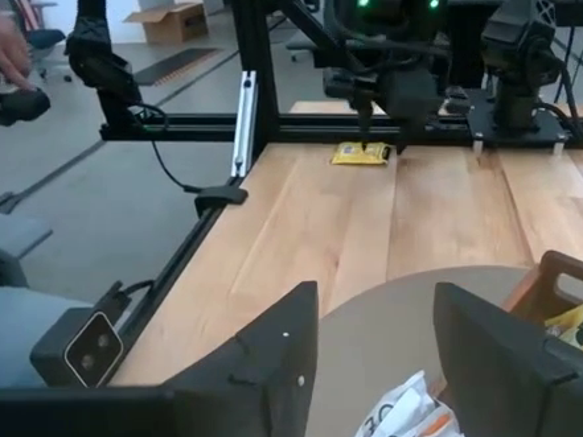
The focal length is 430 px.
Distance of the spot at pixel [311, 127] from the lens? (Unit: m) 0.665 m
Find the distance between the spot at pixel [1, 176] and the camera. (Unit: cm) 270.3 cm
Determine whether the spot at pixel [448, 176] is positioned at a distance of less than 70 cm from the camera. yes
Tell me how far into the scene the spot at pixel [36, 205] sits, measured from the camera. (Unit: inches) 93.4 in
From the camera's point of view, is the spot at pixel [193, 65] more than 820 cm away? no
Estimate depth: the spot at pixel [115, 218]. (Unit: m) 2.173 m
